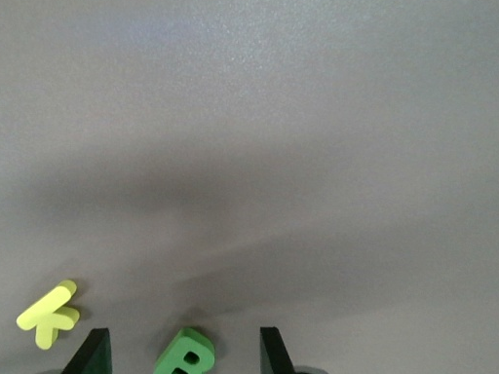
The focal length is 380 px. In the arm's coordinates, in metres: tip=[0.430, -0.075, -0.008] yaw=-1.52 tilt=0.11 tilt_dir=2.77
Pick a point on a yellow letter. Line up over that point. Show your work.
Yellow letter: pixel (50, 313)
Spot straight below the gripper: (185, 342)
Gap right in the image ~ -0.056 m
Gap up in the image ~ 0.015 m
Image right, in the arm's axes = (cos(yaw), sin(yaw)) = (cos(-1.52), sin(-1.52)) = (0.051, -0.999)
Image up, in the arm's axes = (-sin(yaw), cos(yaw)) = (0.999, 0.051)
Move = gap right * image right + gap up * image up = -0.056 * (0.051, -0.999) + 0.015 * (0.999, 0.051) = (0.012, 0.057) m
Target = tip + move = (0.430, -0.075) + (0.012, 0.057) = (0.442, -0.018) m
Distance to move = sqrt(0.012**2 + 0.057**2) = 0.058 m
Lined up already (within 0.02 m)? 0.058 >= 0.02, so no
